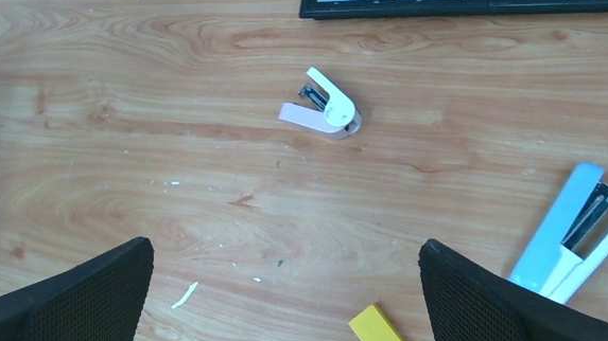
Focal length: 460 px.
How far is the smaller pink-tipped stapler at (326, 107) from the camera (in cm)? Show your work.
True span ≈ 4.1 cm
Edges: (310, 131), (340, 90)
Span in pixels = √((340 − 310)² + (131 − 90)²) = 51 px
Depth = focal length × true span / span in pixels = 460 × 4.1 / 51 = 37.0 cm
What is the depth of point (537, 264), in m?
0.309
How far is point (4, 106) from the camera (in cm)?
52.8
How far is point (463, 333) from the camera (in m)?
0.110
